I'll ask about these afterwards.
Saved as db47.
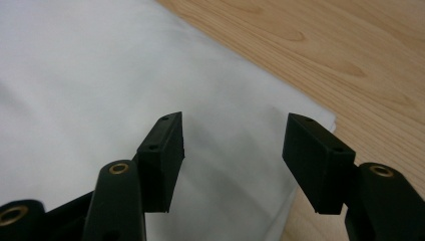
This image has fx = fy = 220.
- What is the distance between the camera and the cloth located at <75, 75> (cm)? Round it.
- Close to 15 cm.
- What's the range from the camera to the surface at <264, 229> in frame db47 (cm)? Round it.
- Looks like 12 cm.
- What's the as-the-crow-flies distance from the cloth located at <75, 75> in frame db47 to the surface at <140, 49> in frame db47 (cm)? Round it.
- About 5 cm apart.
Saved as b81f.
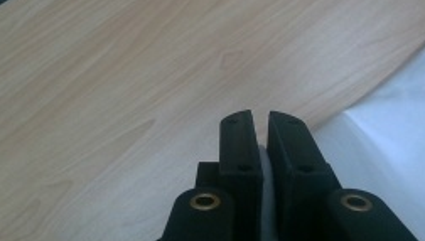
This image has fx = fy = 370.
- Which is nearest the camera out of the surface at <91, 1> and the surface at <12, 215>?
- Going with the surface at <12, 215>.
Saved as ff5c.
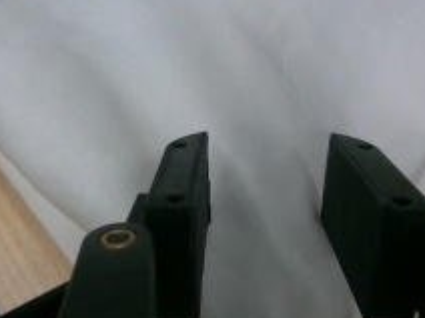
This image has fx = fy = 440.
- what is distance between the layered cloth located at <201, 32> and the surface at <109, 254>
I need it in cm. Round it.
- Just about 10 cm.
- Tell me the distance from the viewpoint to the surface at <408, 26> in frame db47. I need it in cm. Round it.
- Depth: 18 cm.
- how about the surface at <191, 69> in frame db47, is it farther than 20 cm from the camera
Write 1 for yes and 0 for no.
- 0
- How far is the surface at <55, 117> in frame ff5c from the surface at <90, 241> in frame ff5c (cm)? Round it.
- Close to 8 cm.
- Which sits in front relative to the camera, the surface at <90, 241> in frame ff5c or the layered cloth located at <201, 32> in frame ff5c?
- That's the surface at <90, 241> in frame ff5c.
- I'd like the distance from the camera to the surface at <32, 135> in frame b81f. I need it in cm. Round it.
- 28 cm or so.
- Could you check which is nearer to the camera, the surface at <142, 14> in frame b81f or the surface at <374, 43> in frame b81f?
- The surface at <374, 43> in frame b81f is nearer the lens.
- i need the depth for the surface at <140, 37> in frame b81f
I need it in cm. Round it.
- Somewhere near 30 cm.
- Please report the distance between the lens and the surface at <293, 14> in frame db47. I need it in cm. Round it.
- The camera is 18 cm from the surface at <293, 14> in frame db47.
